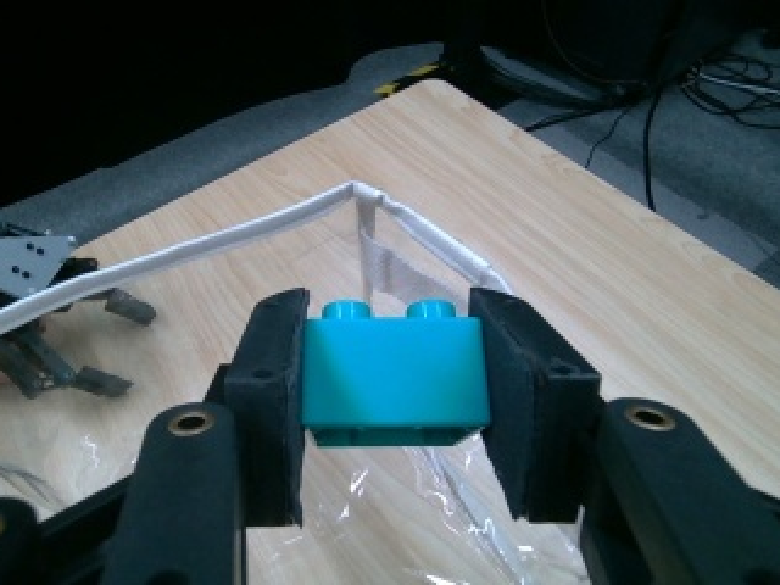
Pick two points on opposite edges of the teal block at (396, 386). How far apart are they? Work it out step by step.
Physical size ≈ 2.2 cm
Opposite edges: (396, 318), (396, 444)
Size in pixels = 444 - 318 = 126 px
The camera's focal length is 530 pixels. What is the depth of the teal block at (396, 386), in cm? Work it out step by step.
Depth = focal length · physical size / size in pixels = 530 · 2.2 / 126 = 9.3 cm
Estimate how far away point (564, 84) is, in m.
1.667
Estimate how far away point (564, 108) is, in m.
1.641
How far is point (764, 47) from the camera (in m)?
1.753
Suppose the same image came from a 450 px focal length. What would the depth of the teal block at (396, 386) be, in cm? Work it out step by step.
Depth = focal length · physical size / size in pixels = 450 · 2.2 / 126 = 7.9 cm
